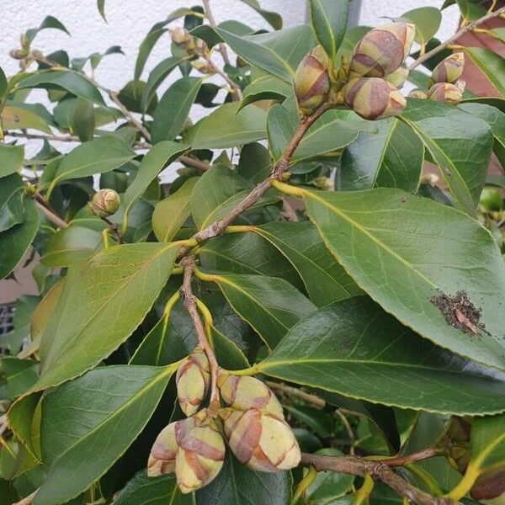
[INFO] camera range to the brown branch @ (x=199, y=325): 308 mm
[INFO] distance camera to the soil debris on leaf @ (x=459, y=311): 268 mm
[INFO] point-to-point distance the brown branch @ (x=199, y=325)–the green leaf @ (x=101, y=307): 44 mm
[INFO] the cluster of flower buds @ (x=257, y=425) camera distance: 263 mm
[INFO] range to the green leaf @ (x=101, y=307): 324 mm
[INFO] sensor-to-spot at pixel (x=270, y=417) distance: 266 mm
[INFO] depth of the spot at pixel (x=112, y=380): 311 mm
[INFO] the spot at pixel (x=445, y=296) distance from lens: 273 mm
